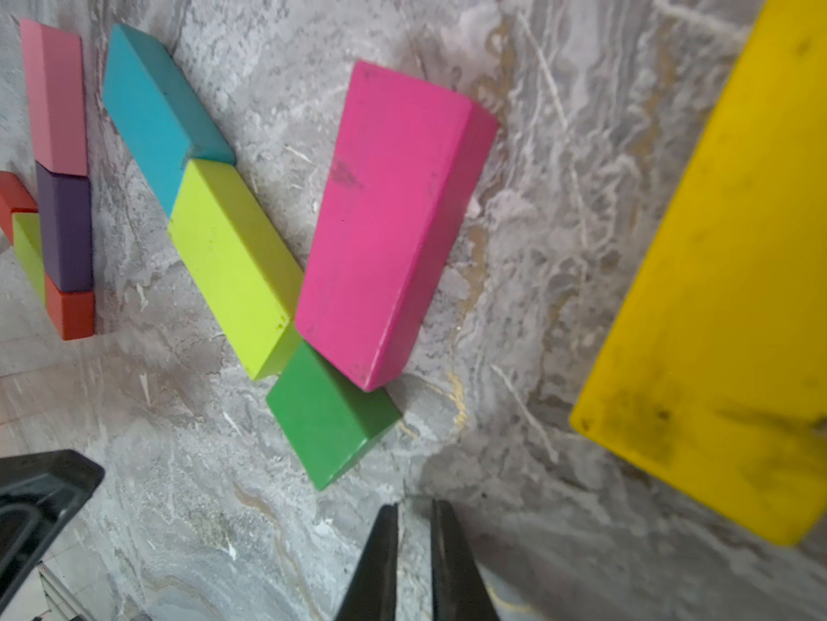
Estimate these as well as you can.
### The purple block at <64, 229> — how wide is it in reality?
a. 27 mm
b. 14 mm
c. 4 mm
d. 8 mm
a.

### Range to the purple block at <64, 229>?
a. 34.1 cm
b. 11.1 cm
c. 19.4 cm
c.

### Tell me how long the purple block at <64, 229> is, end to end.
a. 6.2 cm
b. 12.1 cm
a.

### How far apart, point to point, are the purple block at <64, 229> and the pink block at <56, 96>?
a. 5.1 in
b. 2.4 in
b.

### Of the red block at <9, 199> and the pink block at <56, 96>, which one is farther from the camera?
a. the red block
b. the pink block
a.

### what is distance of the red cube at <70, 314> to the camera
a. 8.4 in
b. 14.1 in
a.

